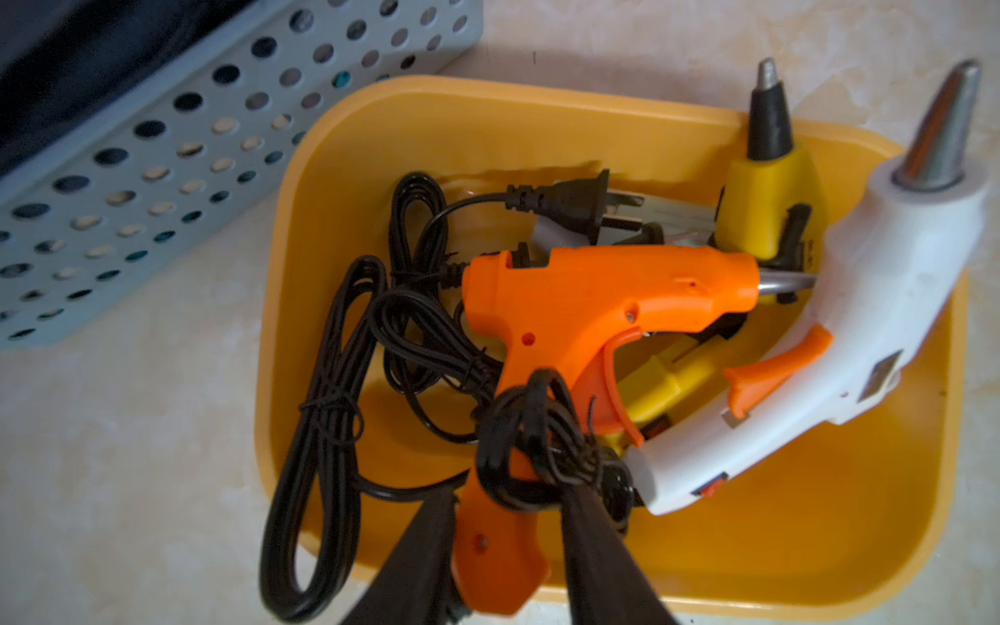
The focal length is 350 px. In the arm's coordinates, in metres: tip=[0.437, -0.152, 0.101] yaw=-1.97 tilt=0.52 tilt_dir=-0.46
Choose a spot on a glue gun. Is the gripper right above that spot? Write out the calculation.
Glue gun: at (897, 250)
Going straight down, the gripper lands at: (504, 506)
Error right in the image ≈ 0.097 m
Error up in the image ≈ 0.061 m
Image right, in the arm's axes = (cos(yaw), sin(yaw)) = (cos(-1.97), sin(-1.97)) = (-0.389, -0.921)
Image up, in the arm's axes = (-sin(yaw), cos(yaw)) = (0.921, -0.389)
Move = error right · image right + error up · image up = 0.097 · (-0.389, -0.921) + 0.061 · (0.921, -0.389) = (0.018, -0.113) m
Target = tip + move = (0.437, -0.152) + (0.018, -0.113) = (0.455, -0.265) m
Length of the move = √(0.018² + (-0.113)²) = 0.114 m
Lined up (within 0.02 m)? 0.114 ≥ 0.02, so no
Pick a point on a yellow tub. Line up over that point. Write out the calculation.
Yellow tub: at (817, 535)
Going straight down, the gripper lands at: (504, 506)
Error right in the image ≈ 0.133 m
Error up in the image ≈ -0.038 m
Image right, in the arm's axes = (cos(yaw), sin(yaw)) = (cos(-1.97), sin(-1.97)) = (-0.389, -0.921)
Image up, in the arm's axes = (-sin(yaw), cos(yaw)) = (0.921, -0.389)
Move = error right · image right + error up · image up = 0.133 · (-0.389, -0.921) + (-0.038) · (0.921, -0.389) = (-0.087, -0.108) m
Target = tip + move = (0.437, -0.152) + (-0.087, -0.108) = (0.350, -0.260) m
Length of the move = √((-0.087)² + (-0.108)²) = 0.139 m
Lined up before moving (within 0.02 m)? 0.139 ≥ 0.02, so no
